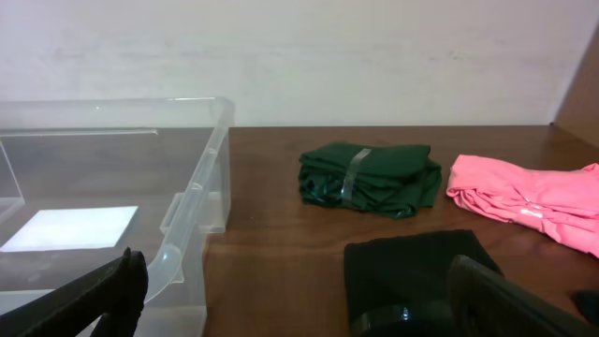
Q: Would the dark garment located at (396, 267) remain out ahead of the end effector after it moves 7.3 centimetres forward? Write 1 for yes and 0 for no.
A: 1
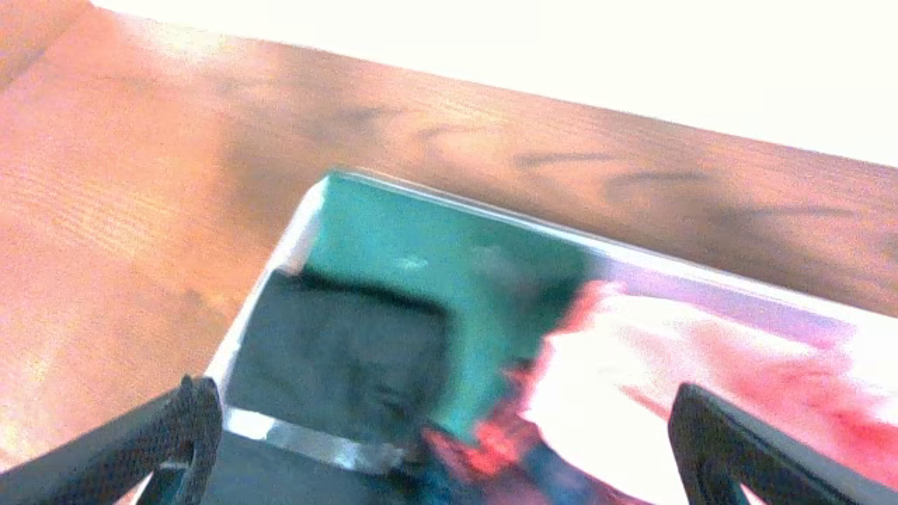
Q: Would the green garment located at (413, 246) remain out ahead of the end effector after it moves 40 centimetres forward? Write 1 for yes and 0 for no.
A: 0
